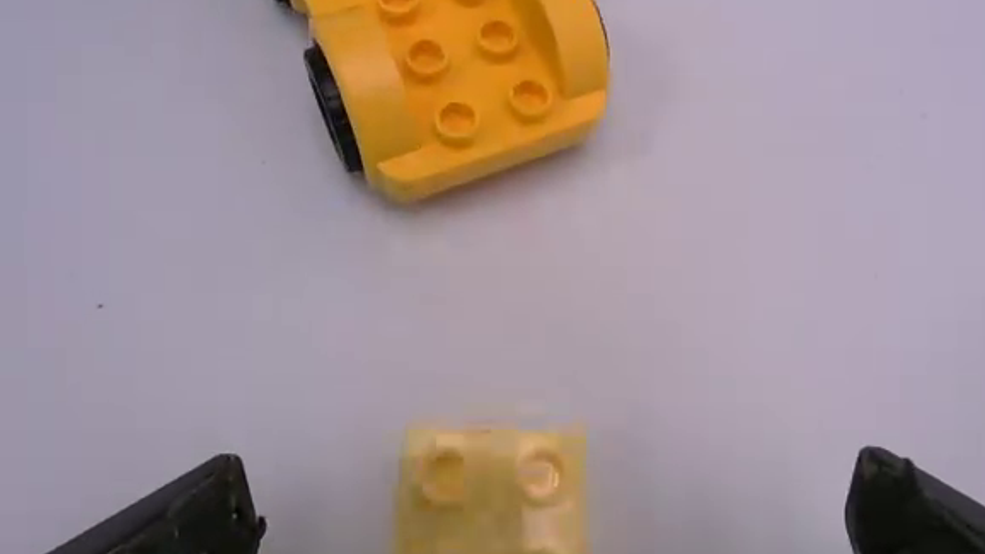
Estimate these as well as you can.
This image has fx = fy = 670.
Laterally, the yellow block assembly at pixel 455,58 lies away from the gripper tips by 0.8 in left.
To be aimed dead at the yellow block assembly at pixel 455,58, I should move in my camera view up.
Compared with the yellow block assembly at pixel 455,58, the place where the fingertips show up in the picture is lower.
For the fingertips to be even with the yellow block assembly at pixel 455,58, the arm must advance 2.9 in.
